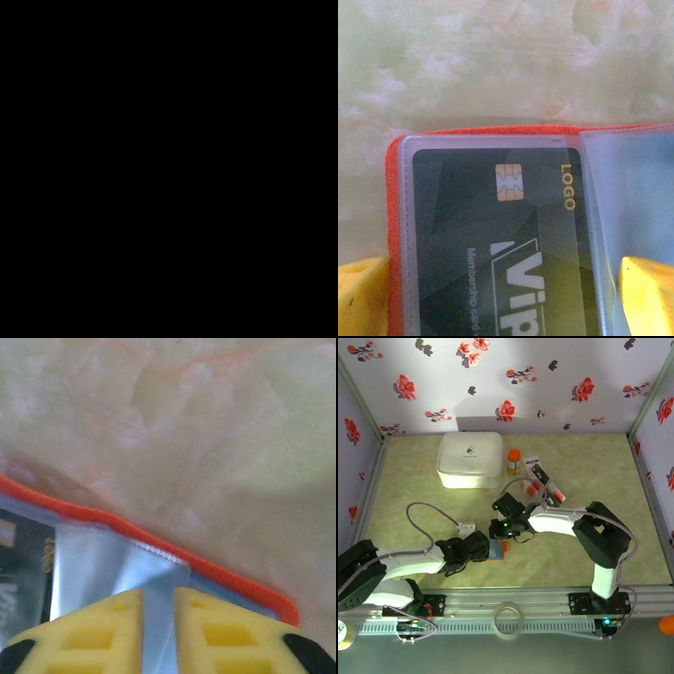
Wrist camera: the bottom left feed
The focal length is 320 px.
Up or down, and how much, to bring the fingers in line with the holder located at x=134, y=528 in the wrist camera picture?
up 0.7 cm
teleop check: sideways distance from claw to the holder located at x=134, y=528?
left 0.8 cm
How far ahead of your fingertips is the holder located at x=134, y=528, counting only the way the gripper faces?
[a] 5.5 cm [b] 3.0 cm
b
